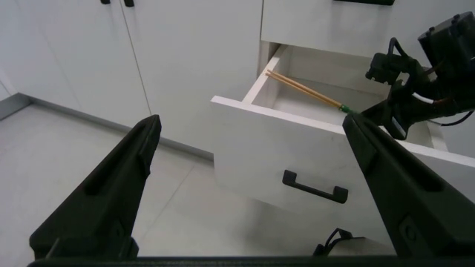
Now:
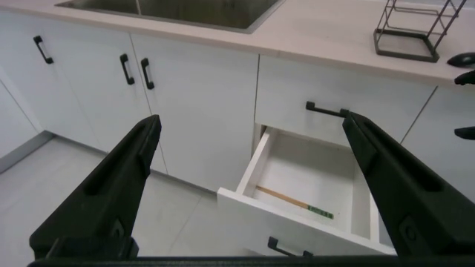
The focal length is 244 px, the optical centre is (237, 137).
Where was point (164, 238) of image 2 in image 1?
[151, 207]
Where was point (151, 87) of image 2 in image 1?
[131, 4]
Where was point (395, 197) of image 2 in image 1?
on the gripper
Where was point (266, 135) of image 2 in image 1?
[275, 60]
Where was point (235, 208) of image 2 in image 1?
[235, 121]
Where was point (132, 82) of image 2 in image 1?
[107, 2]
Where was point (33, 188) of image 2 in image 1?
[0, 155]
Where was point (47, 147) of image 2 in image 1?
[23, 114]
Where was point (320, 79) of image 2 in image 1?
out of view
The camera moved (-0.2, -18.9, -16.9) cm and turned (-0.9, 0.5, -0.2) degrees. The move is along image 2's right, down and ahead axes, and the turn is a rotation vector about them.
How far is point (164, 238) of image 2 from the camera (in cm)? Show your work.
Match in image 1: (151, 207)
Lens distortion: small
Without the rotation = (151, 207) rotated by (0.9, -0.5, 0.2) degrees = (149, 203)
Disparity in y = 203 - 238 = -35 px
Pixels from centre = 203 - 137 = 66 px
Depth = (focal length * move down - pixels from centre * move ahead) / disparity = (244 * (-18.9) - 66 * (-16.9)) / (-35) = (-4611.6 - (-1115.4)) / (-35) = -3496.2 / (-35) = 99.9 cm
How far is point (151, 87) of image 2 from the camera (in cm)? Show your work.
Match in image 1: (131, 4)
Lens distortion: small
Without the rotation = (131, 4) rotated by (0.9, -0.5, 0.2) degrees = (128, -2)
Disparity in y = -2 - 87 = -89 px
Pixels from centre = -2 - 137 = -139 px
Depth = (focal length * move down - pixels from centre * move ahead) / disparity = (244 * (-18.9) - (-139) * (-16.9)) / (-89) = (-4611.6 - 2349.1) / (-89) = -6960.7 / (-89) = 78.2 cm
